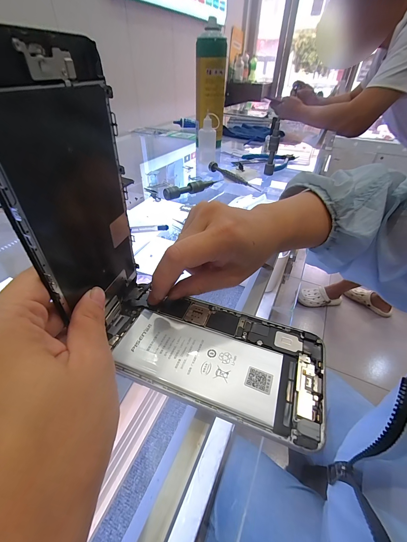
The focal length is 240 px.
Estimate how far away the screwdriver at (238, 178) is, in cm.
42.9
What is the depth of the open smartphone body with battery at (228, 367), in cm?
16.9
